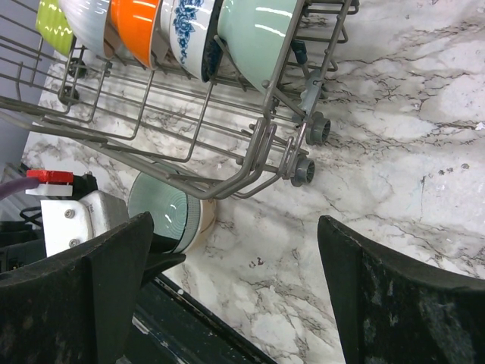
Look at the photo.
- Would the pale teal bowl at (253, 26) remain out ahead of the end effector after it moves 0.25m forward? Write 1 for yes and 0 for no.
- 0
- Project the fingertip-to-orange bowl at (135, 18) vector onto the approach axis: how long is it?
- Roughly 0.259m.
- Does the end effector need a leftward or rightward shift to align with the pale teal bowl at (253, 26)?
- Looks like right.
- What is the depth gap between the gripper fingertips and the white bowl at (195, 49), along the approach direction only?
- I'd say 0.195m.
- What lateral offset do the fingertips have to make up to be aligned with the white bowl at (195, 49)?
- It comes to 0.039m left.
- Would the gripper have to move left or right to meet the orange bowl at (135, 18)?
- Left, as far as I can tell.
